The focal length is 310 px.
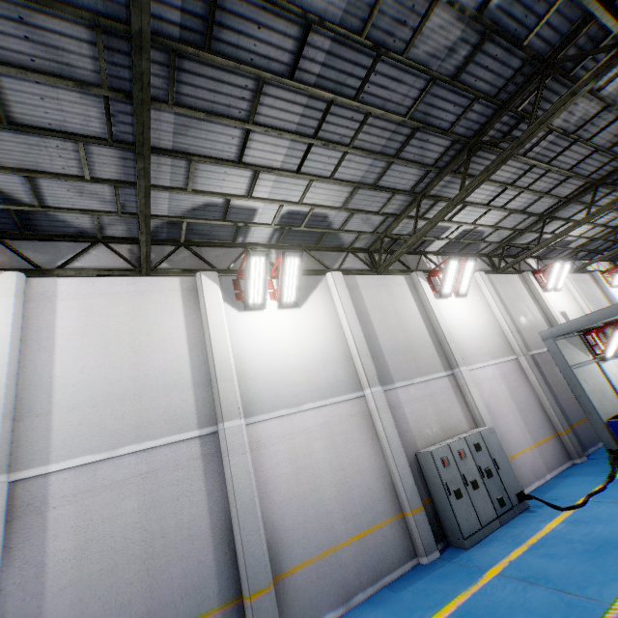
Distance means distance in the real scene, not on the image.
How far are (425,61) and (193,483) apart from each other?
30.8ft

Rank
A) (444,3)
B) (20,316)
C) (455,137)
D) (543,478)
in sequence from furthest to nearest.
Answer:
(543,478), (455,137), (20,316), (444,3)

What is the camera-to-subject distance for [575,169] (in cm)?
1061

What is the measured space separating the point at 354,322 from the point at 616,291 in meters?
21.9

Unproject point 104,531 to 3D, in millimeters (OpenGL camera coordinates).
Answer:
(-3555, -3874, -5379)

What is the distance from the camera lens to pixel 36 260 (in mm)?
6902

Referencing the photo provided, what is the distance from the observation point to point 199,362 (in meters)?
7.32

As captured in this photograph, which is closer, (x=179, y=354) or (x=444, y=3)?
(x=444, y=3)

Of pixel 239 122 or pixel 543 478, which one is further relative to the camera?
pixel 543 478

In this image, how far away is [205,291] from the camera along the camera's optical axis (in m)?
7.95

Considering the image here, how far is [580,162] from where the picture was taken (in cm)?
1020

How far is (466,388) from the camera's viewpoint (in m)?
10.3

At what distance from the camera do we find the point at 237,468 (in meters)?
6.44

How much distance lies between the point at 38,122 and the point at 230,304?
4974 millimetres

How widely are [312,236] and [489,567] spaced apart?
30.5 ft

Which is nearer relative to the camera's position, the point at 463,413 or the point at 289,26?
the point at 289,26

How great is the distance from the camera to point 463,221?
11.8m

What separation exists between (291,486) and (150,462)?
302 cm

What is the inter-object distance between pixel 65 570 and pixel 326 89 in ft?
31.0

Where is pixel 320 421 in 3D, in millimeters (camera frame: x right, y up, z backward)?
(284, -2877, -7902)

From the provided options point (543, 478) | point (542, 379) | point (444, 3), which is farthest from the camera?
point (542, 379)

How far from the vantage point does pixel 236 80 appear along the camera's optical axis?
17.4 feet

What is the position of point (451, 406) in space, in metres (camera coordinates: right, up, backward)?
(4.59, -3.13, -9.97)
